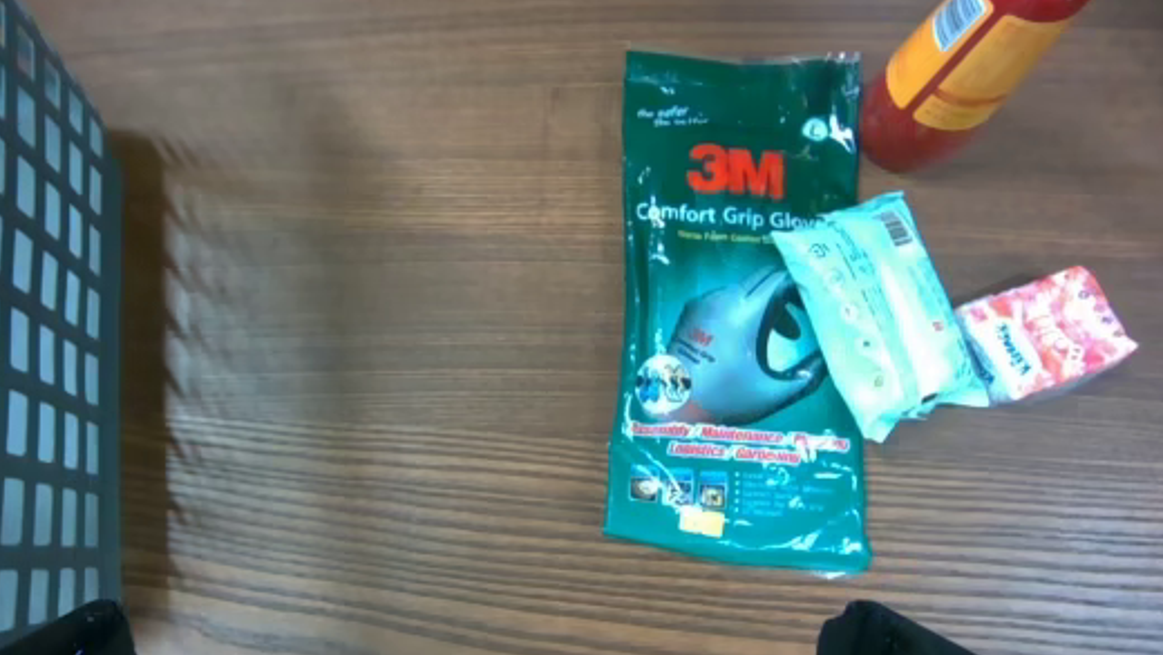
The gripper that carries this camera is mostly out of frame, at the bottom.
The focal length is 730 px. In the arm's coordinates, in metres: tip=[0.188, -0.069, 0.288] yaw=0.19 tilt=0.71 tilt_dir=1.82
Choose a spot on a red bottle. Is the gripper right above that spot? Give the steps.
Red bottle: pixel (967, 57)
Where the gripper would land: (502, 588)
Gap right in the image ≈ 0.220 m
Gap up in the image ≈ 0.244 m
Image right, in the arm's axes = (cos(yaw), sin(yaw)) = (cos(0.19), sin(0.19)) = (0.982, 0.189)
Image up, in the arm's axes = (-sin(yaw), cos(yaw)) = (-0.189, 0.982)
Move = gap right × image right + gap up × image up = 0.220 × (0.982, 0.189) + 0.244 × (-0.189, 0.982) = (0.170, 0.281) m
Goal = tip + move = (0.188, -0.069) + (0.170, 0.281) = (0.358, 0.212) m
Distance to move = √(0.170² + 0.281²) = 0.328 m
Lined up (within 0.02 m)? 0.328 ≥ 0.02, so no
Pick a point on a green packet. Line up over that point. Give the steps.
Green packet: pixel (739, 452)
Where the gripper would land: (502, 588)
Gap right in the image ≈ 0.123 m
Gap up in the image ≈ 0.070 m
Image right, in the arm's axes = (cos(yaw), sin(yaw)) = (cos(0.19), sin(0.19)) = (0.982, 0.189)
Image up, in the arm's axes = (-sin(yaw), cos(yaw)) = (-0.189, 0.982)
Move = gap right × image right + gap up × image up = 0.123 × (0.982, 0.189) + 0.070 × (-0.189, 0.982) = (0.108, 0.092) m
Goal = tip + move = (0.188, -0.069) + (0.108, 0.092) = (0.296, 0.023) m
Distance to move = √(0.108² + 0.092²) = 0.142 m
Lined up before moving (within 0.02 m)? 0.142 ≥ 0.02, so no
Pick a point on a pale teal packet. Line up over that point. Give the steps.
Pale teal packet: pixel (857, 260)
Where the gripper would land: (502, 588)
Gap right in the image ≈ 0.187 m
Gap up in the image ≈ 0.168 m
Image right, in the arm's axes = (cos(yaw), sin(yaw)) = (cos(0.19), sin(0.19)) = (0.982, 0.189)
Image up, in the arm's axes = (-sin(yaw), cos(yaw)) = (-0.189, 0.982)
Move = gap right × image right + gap up × image up = 0.187 × (0.982, 0.189) + 0.168 × (-0.189, 0.982) = (0.152, 0.200) m
Goal = tip + move = (0.188, -0.069) + (0.152, 0.200) = (0.340, 0.131) m
Distance to move = √(0.152² + 0.200²) = 0.251 m
Lined up before moving (within 0.02 m)? 0.251 ≥ 0.02, so no
